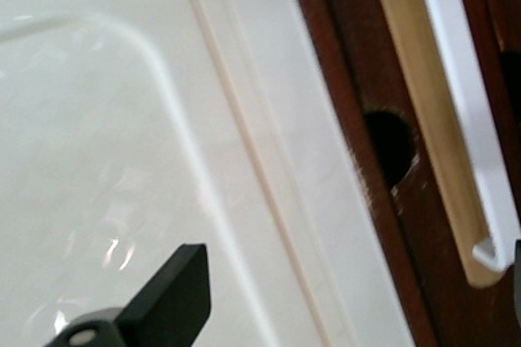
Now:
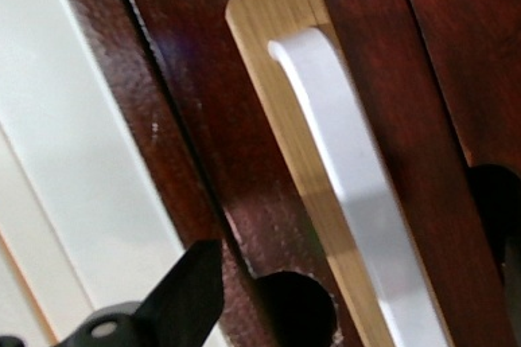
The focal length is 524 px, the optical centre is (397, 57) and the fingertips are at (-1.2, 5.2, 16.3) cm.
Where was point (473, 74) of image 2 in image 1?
out of view
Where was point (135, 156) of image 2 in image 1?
[299, 21]
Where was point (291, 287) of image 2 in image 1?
[386, 122]
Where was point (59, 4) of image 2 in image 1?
out of view
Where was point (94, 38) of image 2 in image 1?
out of view
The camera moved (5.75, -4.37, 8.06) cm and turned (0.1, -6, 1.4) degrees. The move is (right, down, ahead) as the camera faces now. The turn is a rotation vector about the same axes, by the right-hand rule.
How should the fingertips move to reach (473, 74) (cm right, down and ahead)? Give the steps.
In image 1: out of view, so can't triangulate
Estimated depth ≈ 18.5 cm
Right of the camera = (x - centre x) × depth / focal length = (473 - 397) × 18.5 / 524 = 2.7 cm
Down from the camera = (y - centre y) × depth / focal length = (74 - 57) × 18.5 / 524 = 0.6 cm
From the fingertips = (right, down, depth) - fingertips = (2.7, 0.6, 18.5) - (-1.2, 5.2, 16.3) = (3.9, -4.6, 2.2) cm
Would the fingertips close on that exact spot? no
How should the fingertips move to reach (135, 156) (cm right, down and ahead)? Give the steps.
In image 1: (299, 21)
Lens distortion: small
Without the rotation = (299, 21) rotated by (-0.1, 6, -1.4) degrees = (354, 24)
Parallax in x = 354 - 135 = 219 px
Pixels from centre = 354 - 397 = -43 px
Depth = (focal length × move right - pixels from centre × move ahead) / parallax = (524 × 5.75 - (-43) × 8.06) / 219 = (3013 - (-346.58)) / 219 = 3359.58 / 219 = 15.3 cm
Right of the camera = (x - centre x) × depth / focal length = (135 - 397) × 15.3 / 524 = -7.7 cm
Down from the camera = (y - centre y) × depth / focal length = (156 - 57) × 15.3 / 524 = 2.9 cm
From the fingertips = (right, down, depth) - fingertips = (-7.7, 2.9, 15.3) - (-1.2, 5.2, 16.3) = (-6.5, -2.3, -1.0) cm
Would the fingertips close on that exact spot? no
